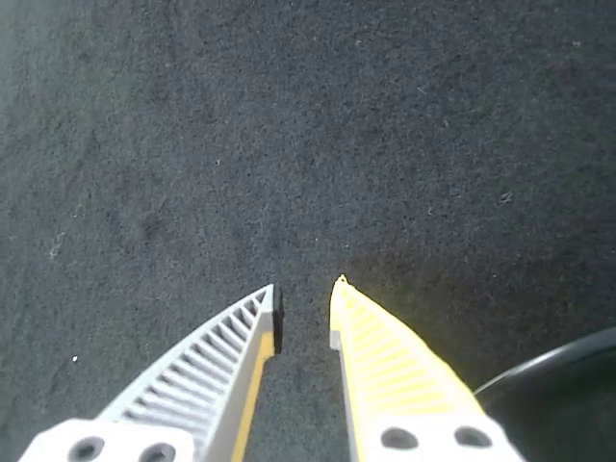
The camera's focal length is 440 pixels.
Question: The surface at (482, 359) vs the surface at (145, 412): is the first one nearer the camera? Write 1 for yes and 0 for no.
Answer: 0

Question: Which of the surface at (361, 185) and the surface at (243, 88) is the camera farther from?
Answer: The surface at (243, 88).

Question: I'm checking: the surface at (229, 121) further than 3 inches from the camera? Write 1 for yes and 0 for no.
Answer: 1

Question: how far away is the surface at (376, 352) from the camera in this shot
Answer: 4.0 inches.

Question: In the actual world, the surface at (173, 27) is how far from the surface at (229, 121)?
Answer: 2.6 inches.

